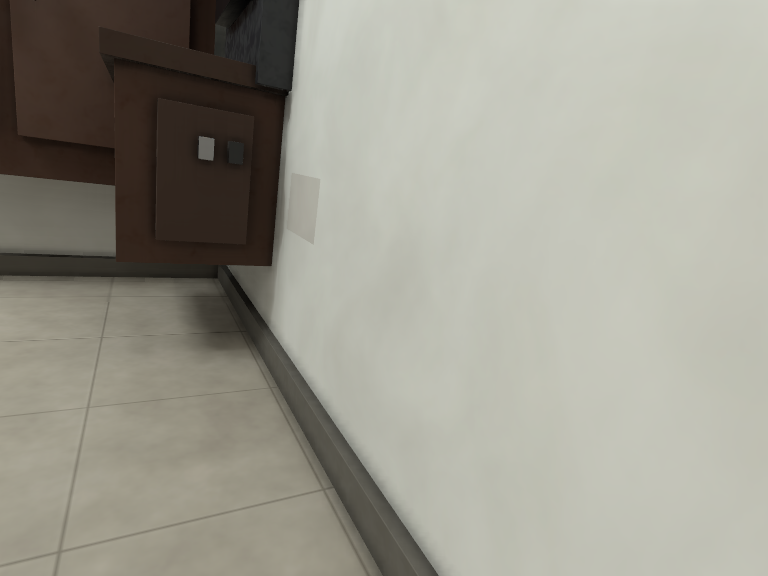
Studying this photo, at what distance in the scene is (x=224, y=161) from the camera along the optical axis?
4.149 feet

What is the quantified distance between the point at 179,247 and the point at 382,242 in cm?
80.8

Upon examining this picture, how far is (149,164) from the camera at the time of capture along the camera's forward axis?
1222 millimetres

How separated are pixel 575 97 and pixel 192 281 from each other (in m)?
2.107

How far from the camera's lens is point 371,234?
83.8 centimetres

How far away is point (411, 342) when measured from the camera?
2.340ft

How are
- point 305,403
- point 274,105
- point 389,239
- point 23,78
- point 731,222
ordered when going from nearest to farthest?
1. point 731,222
2. point 389,239
3. point 305,403
4. point 274,105
5. point 23,78

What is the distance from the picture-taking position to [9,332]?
1.384m

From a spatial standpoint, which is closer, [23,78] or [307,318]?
[307,318]

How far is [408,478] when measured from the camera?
2.361 feet

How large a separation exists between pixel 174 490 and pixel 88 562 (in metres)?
0.179

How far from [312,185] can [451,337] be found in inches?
26.36

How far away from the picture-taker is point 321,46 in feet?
3.529

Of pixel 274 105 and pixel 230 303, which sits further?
pixel 230 303

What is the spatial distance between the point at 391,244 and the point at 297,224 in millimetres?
540

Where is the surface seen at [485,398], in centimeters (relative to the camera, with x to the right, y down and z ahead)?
(13.1, 14.2, 56.0)

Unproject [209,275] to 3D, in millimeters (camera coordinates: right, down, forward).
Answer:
(-917, -66, 2285)

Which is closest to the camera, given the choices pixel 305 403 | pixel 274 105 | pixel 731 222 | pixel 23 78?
pixel 731 222

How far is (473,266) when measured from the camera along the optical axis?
0.581 m

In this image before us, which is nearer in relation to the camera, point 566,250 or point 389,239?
point 566,250

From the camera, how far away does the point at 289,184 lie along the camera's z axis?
130.2 centimetres

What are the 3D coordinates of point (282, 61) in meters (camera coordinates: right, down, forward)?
(-0.292, -0.652, 1.252)

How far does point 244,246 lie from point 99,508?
824 mm
